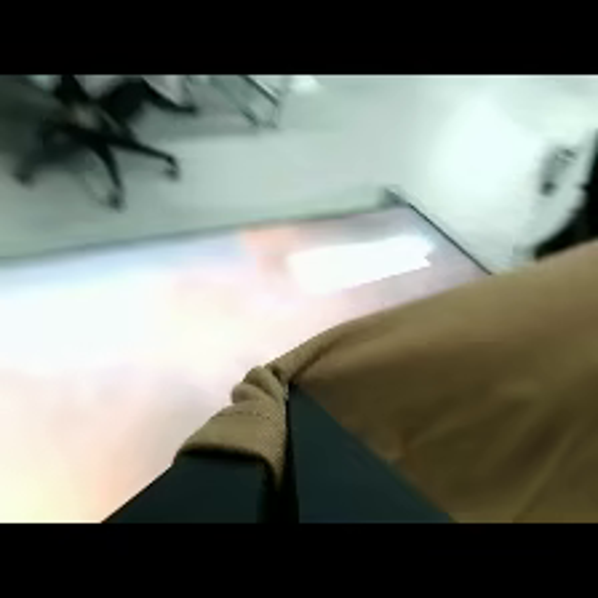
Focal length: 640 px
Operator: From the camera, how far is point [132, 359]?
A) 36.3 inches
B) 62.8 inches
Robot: A) 36.3 inches
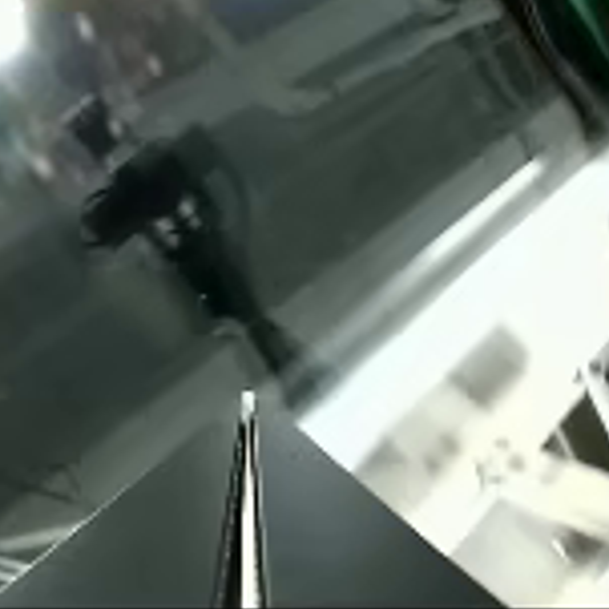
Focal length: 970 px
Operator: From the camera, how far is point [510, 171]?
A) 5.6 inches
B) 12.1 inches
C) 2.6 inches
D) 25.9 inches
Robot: D) 25.9 inches
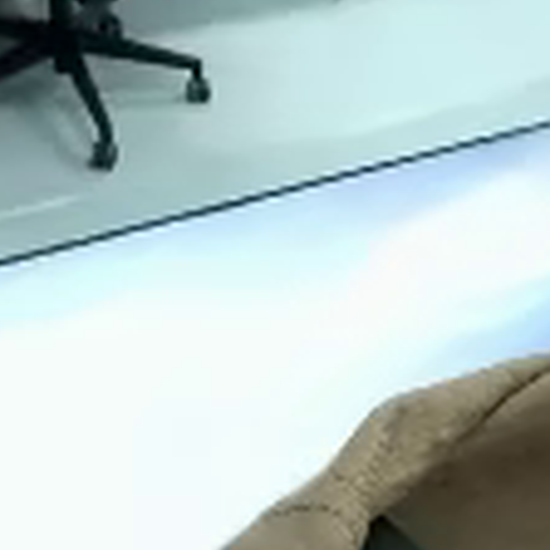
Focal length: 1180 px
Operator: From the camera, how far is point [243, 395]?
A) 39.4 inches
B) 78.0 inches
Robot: A) 39.4 inches
